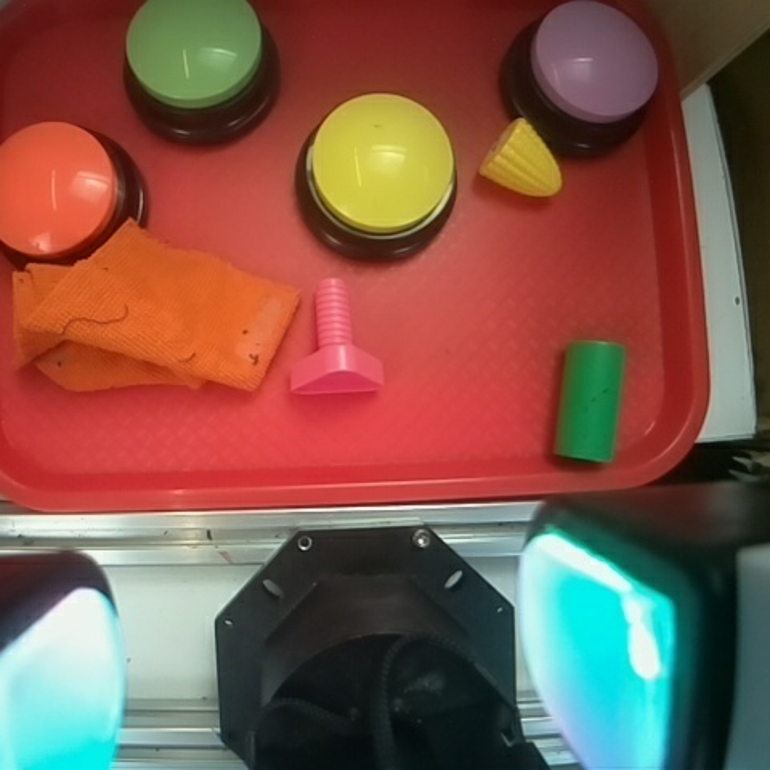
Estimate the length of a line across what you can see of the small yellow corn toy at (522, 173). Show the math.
True span ~ 3.0 cm
Edges: (510, 190), (544, 143)
Span in the image = sqrt((544 - 510)**2 + (190 - 143)**2) = 58 px
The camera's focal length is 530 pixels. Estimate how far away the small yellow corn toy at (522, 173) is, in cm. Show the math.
Distance = focal length * true span / span in the image = 530 * 3.0 / 58 = 27.4 cm
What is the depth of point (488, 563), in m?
0.30
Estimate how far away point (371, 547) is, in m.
0.29
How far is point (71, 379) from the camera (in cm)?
29.6
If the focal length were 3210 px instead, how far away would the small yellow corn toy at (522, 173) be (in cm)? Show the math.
Distance = focal length * true span / span in the image = 3210 * 3.0 / 58 = 166.0 cm
